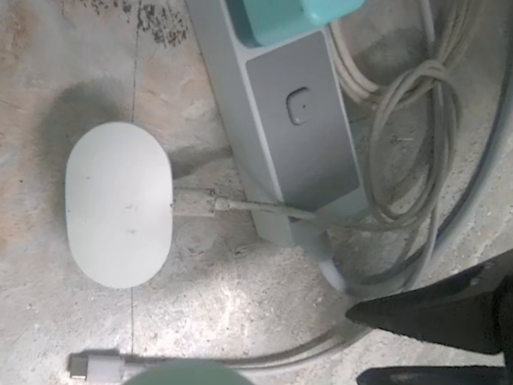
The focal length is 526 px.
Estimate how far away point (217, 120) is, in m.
0.24
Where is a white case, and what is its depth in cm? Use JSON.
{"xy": [117, 204], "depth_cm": 19.6}
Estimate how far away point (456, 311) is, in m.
0.20
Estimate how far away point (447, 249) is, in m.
0.30
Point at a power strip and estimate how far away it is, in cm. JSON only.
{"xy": [301, 117], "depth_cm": 21.8}
